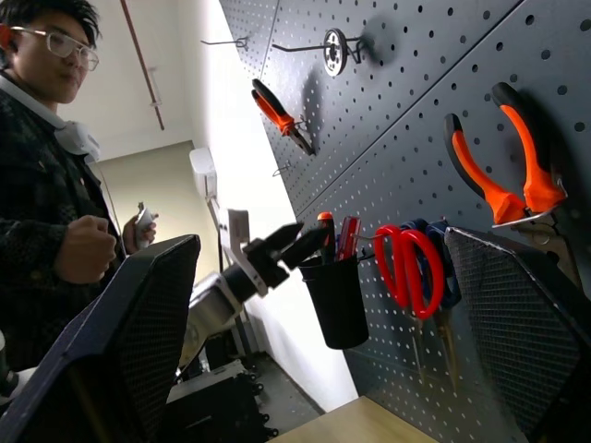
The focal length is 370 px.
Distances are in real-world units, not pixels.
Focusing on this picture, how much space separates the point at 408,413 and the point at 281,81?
573 mm

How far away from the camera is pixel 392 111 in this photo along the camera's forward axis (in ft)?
1.20

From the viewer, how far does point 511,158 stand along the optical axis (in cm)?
24.9

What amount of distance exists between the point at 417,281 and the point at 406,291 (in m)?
0.03

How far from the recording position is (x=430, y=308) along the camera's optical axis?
330mm

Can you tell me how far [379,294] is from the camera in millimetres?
510

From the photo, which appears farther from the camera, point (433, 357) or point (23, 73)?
point (23, 73)

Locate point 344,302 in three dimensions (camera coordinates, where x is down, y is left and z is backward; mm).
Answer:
(106, -69, -467)

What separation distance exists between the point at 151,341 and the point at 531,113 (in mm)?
241

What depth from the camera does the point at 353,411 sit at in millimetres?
698

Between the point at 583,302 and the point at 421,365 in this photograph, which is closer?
the point at 583,302

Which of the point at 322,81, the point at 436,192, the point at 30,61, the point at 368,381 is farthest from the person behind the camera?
the point at 30,61

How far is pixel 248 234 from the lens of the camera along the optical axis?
0.42 metres

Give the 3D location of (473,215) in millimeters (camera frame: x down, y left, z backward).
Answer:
(-3, -148, -295)

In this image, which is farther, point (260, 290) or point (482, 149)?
point (260, 290)

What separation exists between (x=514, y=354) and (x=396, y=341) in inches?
18.08

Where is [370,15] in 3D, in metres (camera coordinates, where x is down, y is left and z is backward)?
(-0.194, -0.076, -0.345)

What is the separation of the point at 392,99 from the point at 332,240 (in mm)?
190

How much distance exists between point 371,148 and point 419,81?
0.12 metres

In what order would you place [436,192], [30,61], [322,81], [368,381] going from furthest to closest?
1. [30,61]
2. [368,381]
3. [322,81]
4. [436,192]

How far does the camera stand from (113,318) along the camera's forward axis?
0.06 metres

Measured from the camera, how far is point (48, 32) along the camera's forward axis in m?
0.83

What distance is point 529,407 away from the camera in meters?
0.07
